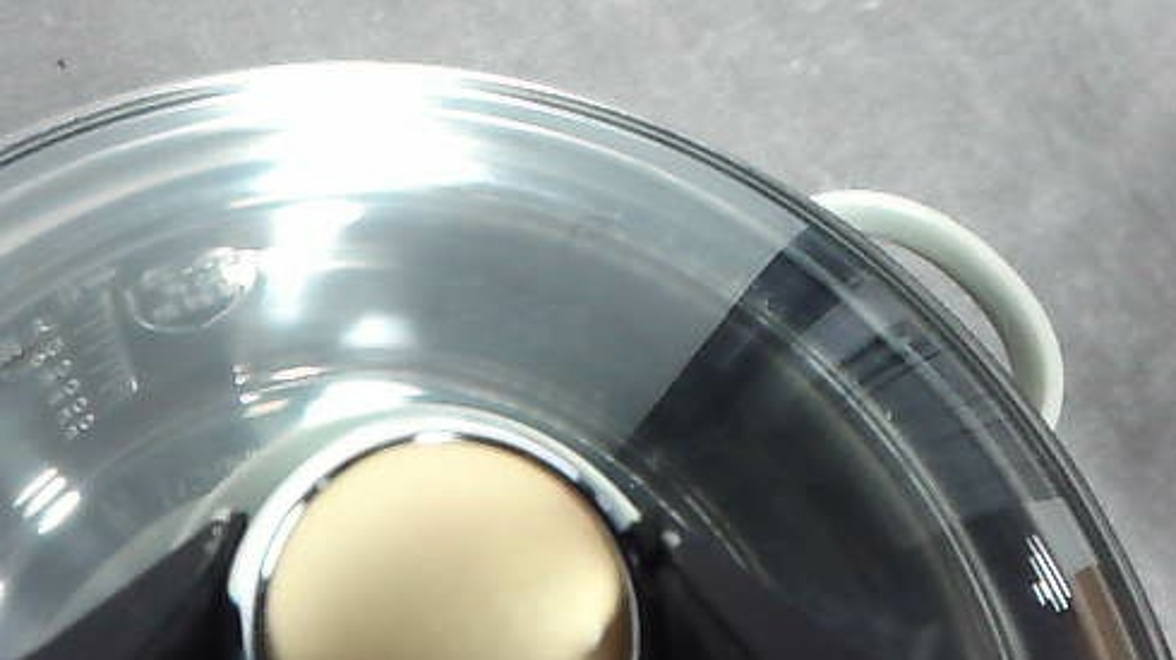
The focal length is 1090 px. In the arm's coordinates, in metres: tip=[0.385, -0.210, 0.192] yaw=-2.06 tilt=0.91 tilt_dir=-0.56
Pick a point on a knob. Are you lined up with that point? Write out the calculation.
Knob: pixel (445, 625)
Spot straight below the gripper: (439, 545)
Offset right in the picture ≈ 0.000 m
Offset up in the picture ≈ -0.015 m
Picture right, in the arm's axes = (cos(yaw), sin(yaw)) = (cos(-2.06), sin(-2.06)) = (-0.470, -0.883)
Picture up, in the arm's axes = (-sin(yaw), cos(yaw)) = (0.883, -0.470)
Move = offset right × picture right + offset up × picture up = 0.000 × (-0.470, -0.883) + (-0.015) × (0.883, -0.470) = (-0.013, 0.007) m
Goal = tip + move = (0.385, -0.210) + (-0.013, 0.007) = (0.372, -0.203) m
Distance to move = √((-0.013)² + 0.007²) = 0.015 m
Lined up (within 0.02 m)? 0.015 < 0.02, so yes
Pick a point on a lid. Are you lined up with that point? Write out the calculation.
Lid: pixel (18, 351)
Spot straight below the gripper: (439, 545)
Offset right in the picture ≈ -0.075 m
Offset up in the picture ≈ 0.058 m
Picture right, in the arm's axes = (cos(yaw), sin(yaw)) = (cos(-2.06), sin(-2.06)) = (-0.470, -0.883)
Picture up, in the arm's axes = (-sin(yaw), cos(yaw)) = (0.883, -0.470)
Move = offset right × picture right + offset up × picture up = -0.075 × (-0.470, -0.883) + 0.058 × (0.883, -0.470) = (0.086, 0.039) m
Goal = tip + move = (0.385, -0.210) + (0.086, 0.039) = (0.471, -0.171) m
Distance to move = √(0.086² + 0.039²) = 0.094 m
Lined up (within 0.02 m)? 0.094 ≥ 0.02, so no
